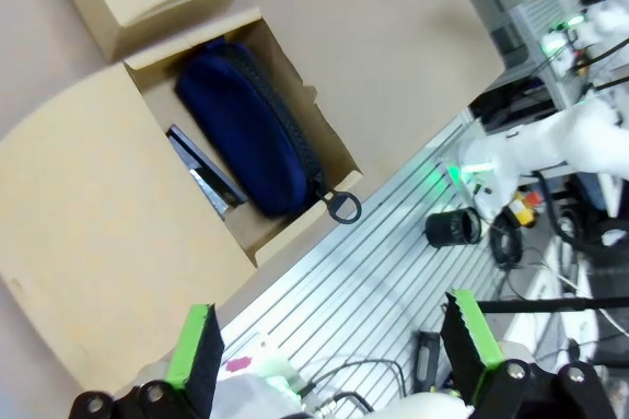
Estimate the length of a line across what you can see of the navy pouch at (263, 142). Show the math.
Actual size ≈ 21.5 cm
Edge pixels: (198, 53), (309, 205)
Size in the image = sqrt((309 - 198)^2 + (205 - 53)^2) = 188 px
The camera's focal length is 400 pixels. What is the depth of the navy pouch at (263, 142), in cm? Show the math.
Depth = focal length * actual size / size in the image = 400 * 21.5 / 188 = 45.7 cm
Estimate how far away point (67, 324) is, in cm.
28.1
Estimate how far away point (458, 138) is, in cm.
99.2
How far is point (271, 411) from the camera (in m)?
0.46
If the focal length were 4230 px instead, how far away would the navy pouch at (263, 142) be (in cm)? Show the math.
Depth = focal length * actual size / size in the image = 4230 * 21.5 / 188 = 483.8 cm
